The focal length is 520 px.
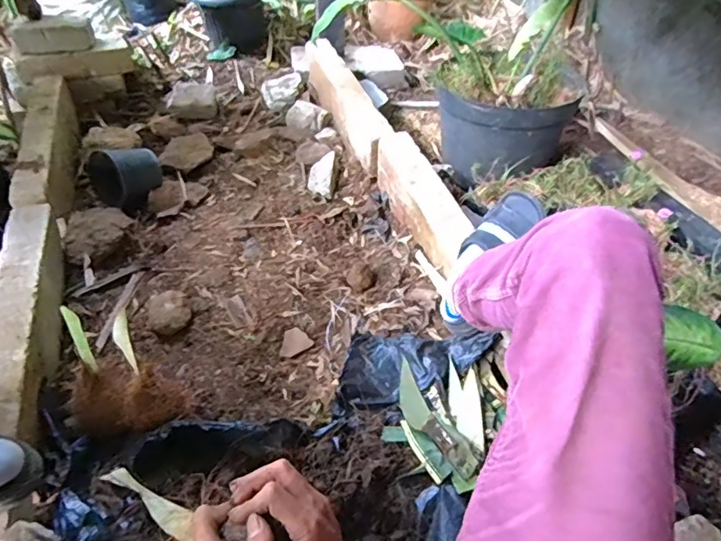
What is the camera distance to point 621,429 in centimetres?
38.7

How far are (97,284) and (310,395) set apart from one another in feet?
1.774

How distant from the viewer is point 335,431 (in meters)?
0.827

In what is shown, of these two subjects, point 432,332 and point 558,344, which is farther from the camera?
point 432,332

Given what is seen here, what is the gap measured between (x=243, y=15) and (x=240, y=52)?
0.513 feet

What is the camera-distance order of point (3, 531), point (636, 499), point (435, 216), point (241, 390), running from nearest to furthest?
point (636, 499), point (3, 531), point (241, 390), point (435, 216)

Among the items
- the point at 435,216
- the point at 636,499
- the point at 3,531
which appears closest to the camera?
the point at 636,499

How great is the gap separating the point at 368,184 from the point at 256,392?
0.659 meters

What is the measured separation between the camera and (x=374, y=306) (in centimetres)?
105.1

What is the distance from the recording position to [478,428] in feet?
2.647

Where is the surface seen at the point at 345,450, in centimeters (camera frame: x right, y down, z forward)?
(-2.3, 27.6, 80.1)

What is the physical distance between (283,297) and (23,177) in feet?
2.148

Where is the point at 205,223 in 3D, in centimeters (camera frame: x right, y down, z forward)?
(-37.7, -11.3, 127.0)

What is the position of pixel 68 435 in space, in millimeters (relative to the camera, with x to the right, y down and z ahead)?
(-458, 258, 819)

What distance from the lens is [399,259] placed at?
115.9cm

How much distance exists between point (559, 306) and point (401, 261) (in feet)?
2.436

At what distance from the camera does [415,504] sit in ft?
2.475

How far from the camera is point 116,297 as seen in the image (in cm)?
109.9

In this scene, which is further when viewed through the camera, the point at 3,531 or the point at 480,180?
the point at 480,180

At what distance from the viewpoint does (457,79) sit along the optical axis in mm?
1316

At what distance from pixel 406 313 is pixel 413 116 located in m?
0.959

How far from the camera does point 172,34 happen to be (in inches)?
78.38

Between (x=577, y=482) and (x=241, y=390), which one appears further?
(x=241, y=390)
